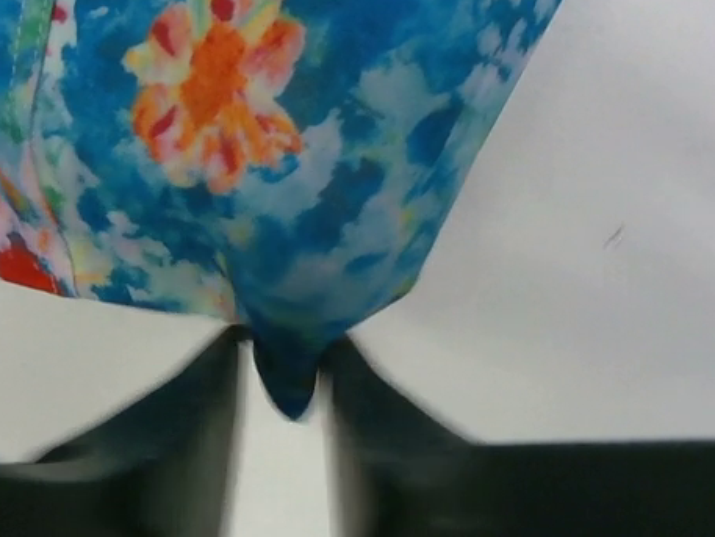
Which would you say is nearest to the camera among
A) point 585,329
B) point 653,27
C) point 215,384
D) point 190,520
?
point 190,520

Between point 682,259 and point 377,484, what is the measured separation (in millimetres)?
166

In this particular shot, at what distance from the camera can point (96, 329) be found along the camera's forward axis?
0.645ft

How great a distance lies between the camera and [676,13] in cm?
15.4

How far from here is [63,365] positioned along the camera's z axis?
0.669ft

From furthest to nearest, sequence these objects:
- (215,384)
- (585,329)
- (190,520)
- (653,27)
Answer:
(585,329) → (653,27) → (215,384) → (190,520)

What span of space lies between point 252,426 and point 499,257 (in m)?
0.104

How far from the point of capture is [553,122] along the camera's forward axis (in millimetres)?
167

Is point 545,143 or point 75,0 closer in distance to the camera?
point 75,0

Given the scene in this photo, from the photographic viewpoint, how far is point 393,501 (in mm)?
45

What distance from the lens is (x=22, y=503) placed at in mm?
41

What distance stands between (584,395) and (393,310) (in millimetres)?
73

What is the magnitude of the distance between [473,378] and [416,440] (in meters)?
0.134

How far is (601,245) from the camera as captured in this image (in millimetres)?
185

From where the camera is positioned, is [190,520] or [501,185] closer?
[190,520]

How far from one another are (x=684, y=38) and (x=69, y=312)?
7.50 inches

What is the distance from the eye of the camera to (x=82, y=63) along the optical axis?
12.5cm

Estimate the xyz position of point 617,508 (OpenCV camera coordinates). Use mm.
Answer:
(13, 12, 33)

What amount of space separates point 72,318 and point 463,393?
0.132 m

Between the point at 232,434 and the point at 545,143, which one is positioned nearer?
the point at 232,434

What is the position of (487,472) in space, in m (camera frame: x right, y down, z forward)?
(0.007, 0.011, 0.034)

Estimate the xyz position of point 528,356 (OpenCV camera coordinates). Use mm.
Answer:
(55, 28, 205)

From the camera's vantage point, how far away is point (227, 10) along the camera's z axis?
11.8 cm
